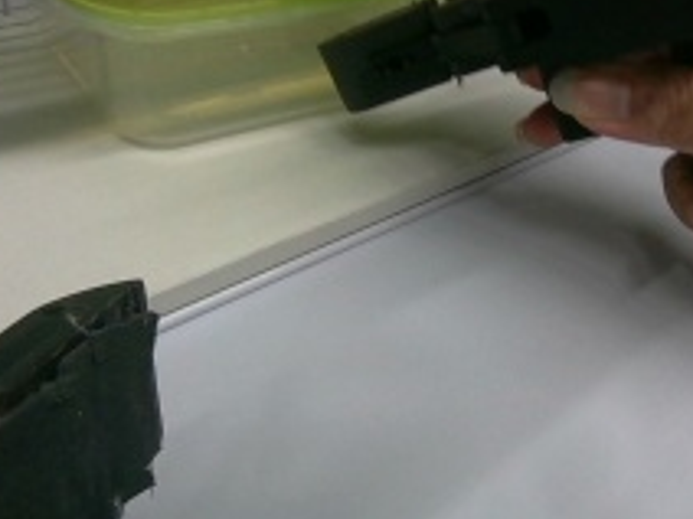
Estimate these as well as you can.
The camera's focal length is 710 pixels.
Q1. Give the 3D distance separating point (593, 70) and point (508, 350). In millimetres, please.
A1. 84mm

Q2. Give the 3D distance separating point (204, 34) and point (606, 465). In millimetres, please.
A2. 164mm

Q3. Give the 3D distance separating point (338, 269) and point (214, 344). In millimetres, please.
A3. 48mm

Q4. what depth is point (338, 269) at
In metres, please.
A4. 0.228m

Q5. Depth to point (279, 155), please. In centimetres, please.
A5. 24.3cm

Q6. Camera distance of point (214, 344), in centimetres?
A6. 20.0cm

